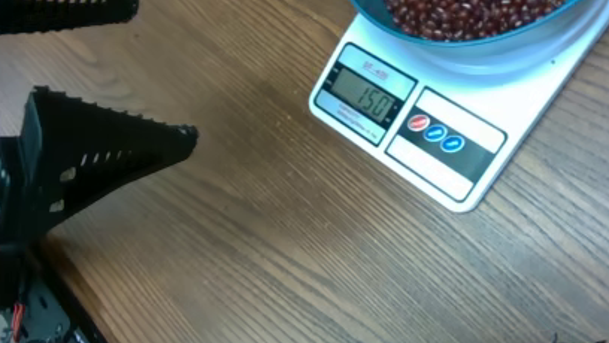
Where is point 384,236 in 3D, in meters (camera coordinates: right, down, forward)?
(0.060, 0.049, 0.361)

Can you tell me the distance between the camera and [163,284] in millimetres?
451

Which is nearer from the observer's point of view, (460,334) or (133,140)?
(133,140)

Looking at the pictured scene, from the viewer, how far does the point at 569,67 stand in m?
0.301

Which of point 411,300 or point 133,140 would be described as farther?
point 411,300

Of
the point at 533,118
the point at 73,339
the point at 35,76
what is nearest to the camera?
the point at 533,118

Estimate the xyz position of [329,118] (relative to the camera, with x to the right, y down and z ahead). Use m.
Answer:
(0.019, -0.041, 0.381)

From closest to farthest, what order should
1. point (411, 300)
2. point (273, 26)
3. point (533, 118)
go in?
1. point (533, 118)
2. point (411, 300)
3. point (273, 26)

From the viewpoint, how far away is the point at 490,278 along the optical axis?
1.058 feet

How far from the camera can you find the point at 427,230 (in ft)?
1.139

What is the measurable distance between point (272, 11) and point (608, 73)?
27.2cm

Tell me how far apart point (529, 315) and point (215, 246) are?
25.7cm

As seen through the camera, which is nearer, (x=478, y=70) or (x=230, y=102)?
(x=478, y=70)

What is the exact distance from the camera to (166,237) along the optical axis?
458 millimetres

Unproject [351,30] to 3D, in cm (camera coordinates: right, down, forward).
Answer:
(3.6, -10.8, 37.6)

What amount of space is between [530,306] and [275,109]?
250 mm

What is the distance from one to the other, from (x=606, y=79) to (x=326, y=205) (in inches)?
8.32

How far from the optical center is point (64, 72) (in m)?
0.567

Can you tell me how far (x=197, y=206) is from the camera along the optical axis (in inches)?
17.57

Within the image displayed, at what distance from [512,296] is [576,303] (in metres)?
0.037

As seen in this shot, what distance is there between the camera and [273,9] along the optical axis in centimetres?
44.0

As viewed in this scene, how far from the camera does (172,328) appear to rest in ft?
1.437

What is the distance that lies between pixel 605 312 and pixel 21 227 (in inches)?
12.49
